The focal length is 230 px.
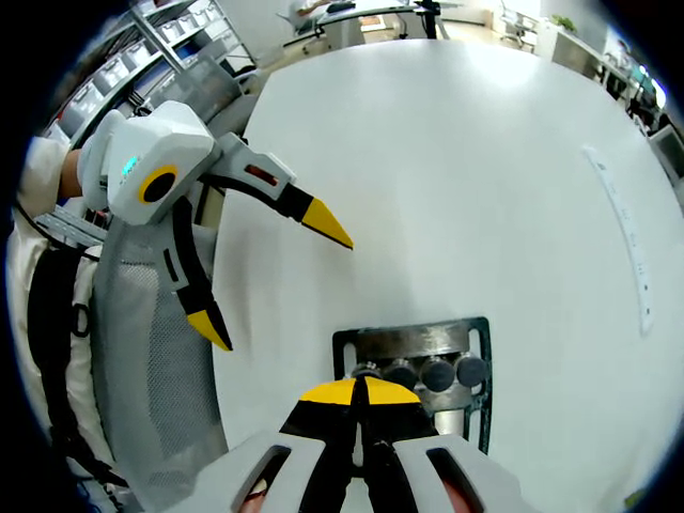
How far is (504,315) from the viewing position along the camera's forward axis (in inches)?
6.83

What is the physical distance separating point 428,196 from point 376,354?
164 mm

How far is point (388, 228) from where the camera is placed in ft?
0.717

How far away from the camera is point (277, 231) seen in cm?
24.7

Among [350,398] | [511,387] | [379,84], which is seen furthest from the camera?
[379,84]

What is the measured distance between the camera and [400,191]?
226mm

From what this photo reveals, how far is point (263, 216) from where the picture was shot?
0.848 feet

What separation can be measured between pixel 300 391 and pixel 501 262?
233mm

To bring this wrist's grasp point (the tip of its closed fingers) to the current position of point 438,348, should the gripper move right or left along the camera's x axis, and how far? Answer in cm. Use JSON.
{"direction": "right", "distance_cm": 5.4}

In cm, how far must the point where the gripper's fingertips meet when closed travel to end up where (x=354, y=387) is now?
3.2

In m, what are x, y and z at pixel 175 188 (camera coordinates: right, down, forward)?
(-0.106, -0.050, 0.096)

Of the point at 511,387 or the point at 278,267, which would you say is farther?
the point at 278,267

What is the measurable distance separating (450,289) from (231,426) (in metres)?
0.295

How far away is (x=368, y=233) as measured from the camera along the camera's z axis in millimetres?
222

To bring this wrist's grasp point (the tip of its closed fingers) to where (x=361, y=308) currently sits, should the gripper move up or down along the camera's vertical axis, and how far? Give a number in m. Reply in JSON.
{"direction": "up", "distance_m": 0.029}

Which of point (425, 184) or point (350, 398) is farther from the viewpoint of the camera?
point (425, 184)

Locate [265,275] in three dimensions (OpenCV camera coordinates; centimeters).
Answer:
(-9.8, 0.3, 23.7)

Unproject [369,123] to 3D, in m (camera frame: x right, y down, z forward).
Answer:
(0.020, -0.205, 0.263)

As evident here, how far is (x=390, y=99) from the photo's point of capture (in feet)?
0.885

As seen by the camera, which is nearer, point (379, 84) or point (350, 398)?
point (350, 398)

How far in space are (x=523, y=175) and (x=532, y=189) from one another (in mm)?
21

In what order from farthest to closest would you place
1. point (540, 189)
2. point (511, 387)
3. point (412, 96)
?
point (412, 96) → point (540, 189) → point (511, 387)

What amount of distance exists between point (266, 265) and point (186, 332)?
16.9cm

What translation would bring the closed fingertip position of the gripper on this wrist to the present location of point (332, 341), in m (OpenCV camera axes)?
(-0.024, 0.001, 0.073)

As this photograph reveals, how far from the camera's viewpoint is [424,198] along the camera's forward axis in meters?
0.218

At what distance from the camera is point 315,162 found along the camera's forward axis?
26.2 cm

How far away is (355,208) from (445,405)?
200 mm
